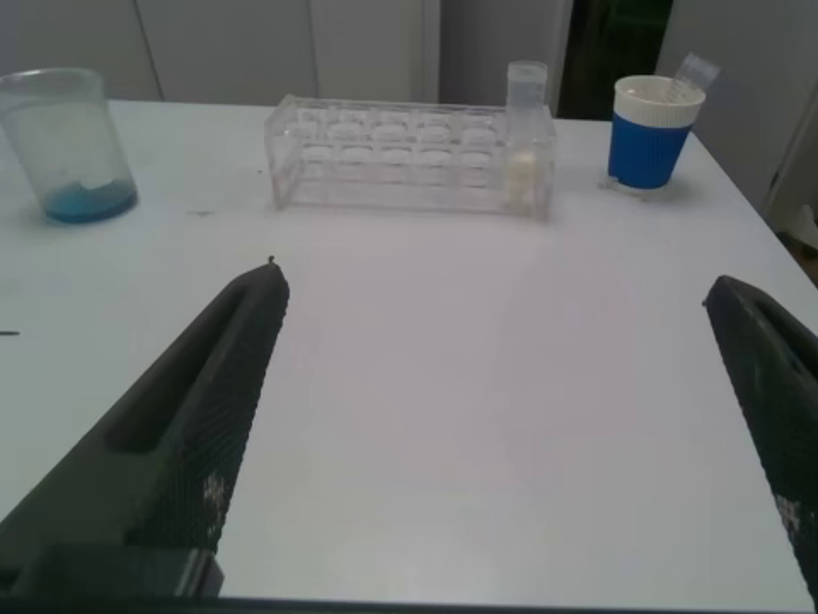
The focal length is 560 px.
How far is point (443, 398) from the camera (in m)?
0.33
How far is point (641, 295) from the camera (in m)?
0.40
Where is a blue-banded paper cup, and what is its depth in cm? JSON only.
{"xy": [653, 121], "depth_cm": 47.3}
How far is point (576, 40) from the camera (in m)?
2.68
